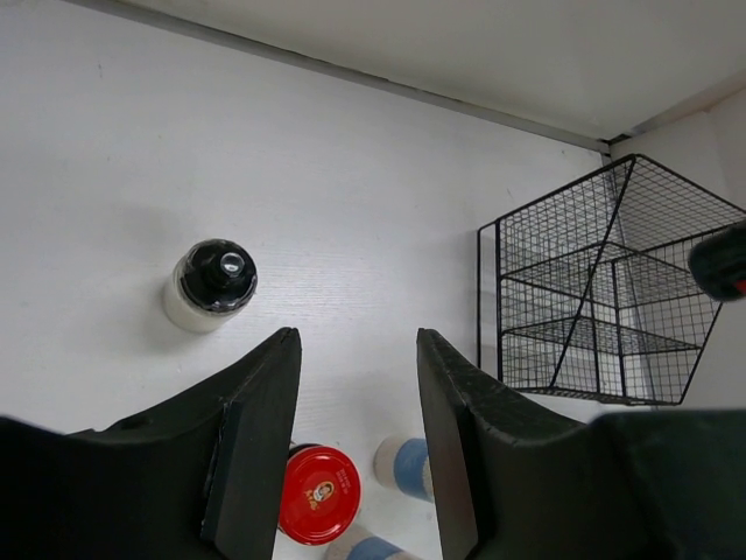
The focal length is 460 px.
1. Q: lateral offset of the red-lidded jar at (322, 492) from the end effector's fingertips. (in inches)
left 1.3 inches
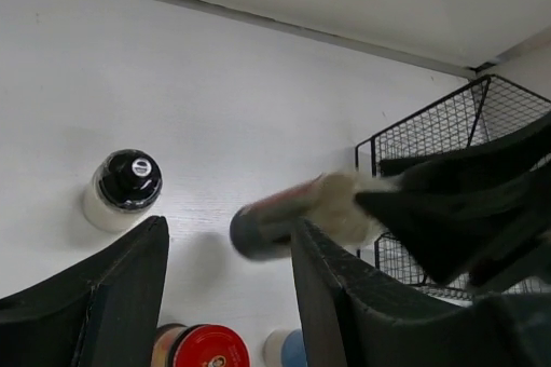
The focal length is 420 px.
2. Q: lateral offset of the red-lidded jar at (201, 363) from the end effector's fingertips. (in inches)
left 1.2 inches
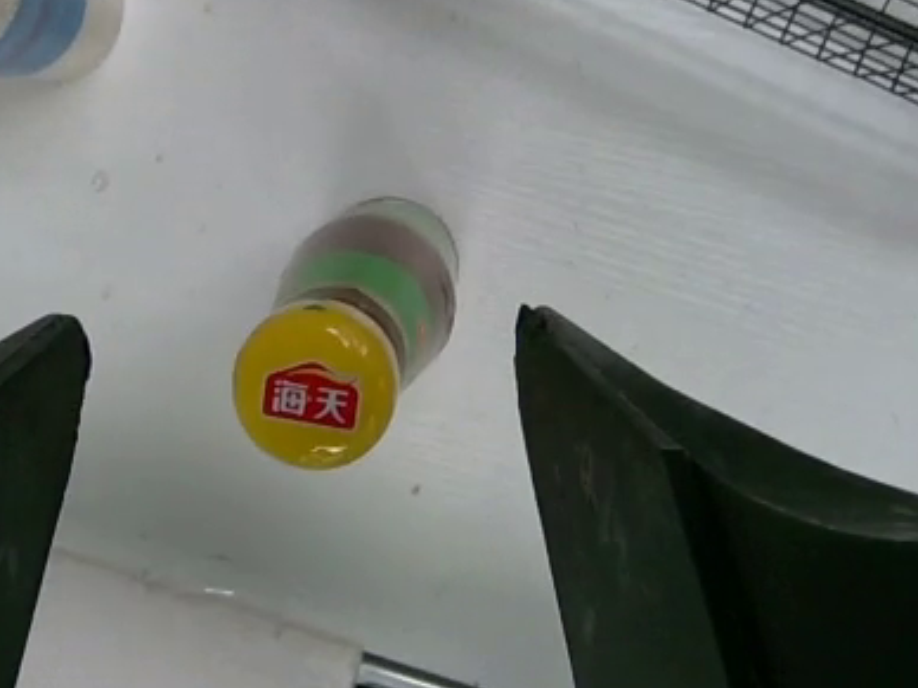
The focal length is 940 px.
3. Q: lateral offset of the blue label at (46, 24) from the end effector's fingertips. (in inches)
left 3.5 inches
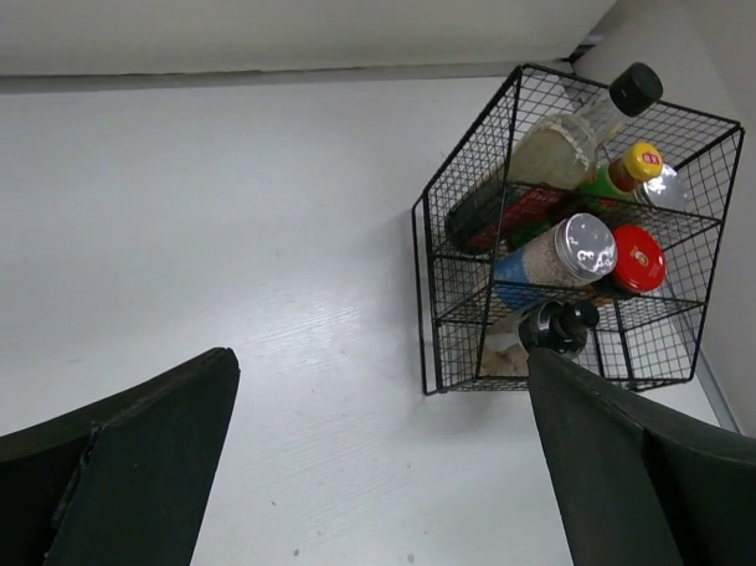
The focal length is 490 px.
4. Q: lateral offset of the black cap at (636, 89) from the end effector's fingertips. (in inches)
right 6.6 inches
